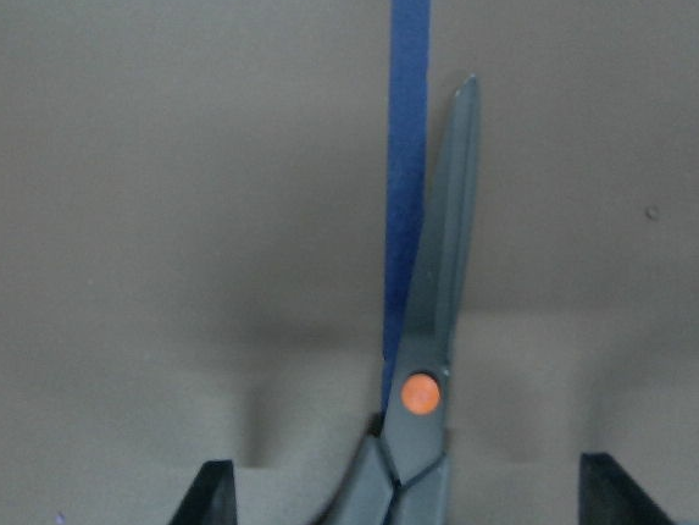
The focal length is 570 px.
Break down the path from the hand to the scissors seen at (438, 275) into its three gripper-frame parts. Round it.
right: 1 centimetre / up: 6 centimetres / back: 1 centimetre
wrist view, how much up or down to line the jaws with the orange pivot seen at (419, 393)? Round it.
up: 3 centimetres
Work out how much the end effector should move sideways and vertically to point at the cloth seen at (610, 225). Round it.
I don't see the cloth anywhere in the frame.
